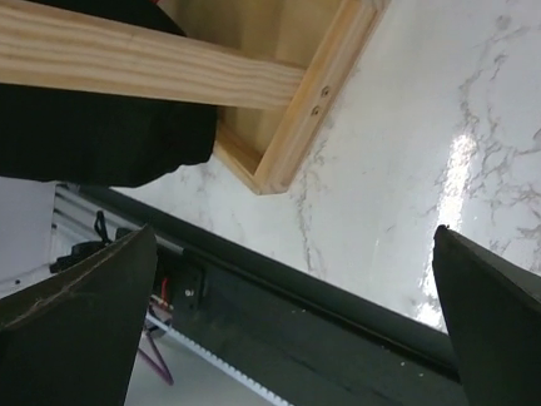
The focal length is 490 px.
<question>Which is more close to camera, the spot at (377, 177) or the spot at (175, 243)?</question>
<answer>spot at (377, 177)</answer>
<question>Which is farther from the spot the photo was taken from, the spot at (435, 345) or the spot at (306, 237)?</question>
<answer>spot at (306, 237)</answer>
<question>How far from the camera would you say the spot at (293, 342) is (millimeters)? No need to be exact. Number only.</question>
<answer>567</answer>
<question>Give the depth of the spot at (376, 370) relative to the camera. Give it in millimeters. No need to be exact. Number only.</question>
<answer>499</answer>
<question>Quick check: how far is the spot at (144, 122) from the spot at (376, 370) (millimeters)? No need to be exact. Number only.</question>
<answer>342</answer>
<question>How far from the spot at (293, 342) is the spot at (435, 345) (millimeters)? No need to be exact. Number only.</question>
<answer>168</answer>
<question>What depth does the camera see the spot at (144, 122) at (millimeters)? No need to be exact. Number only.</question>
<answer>494</answer>
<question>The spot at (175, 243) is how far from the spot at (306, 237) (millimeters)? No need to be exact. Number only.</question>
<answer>228</answer>
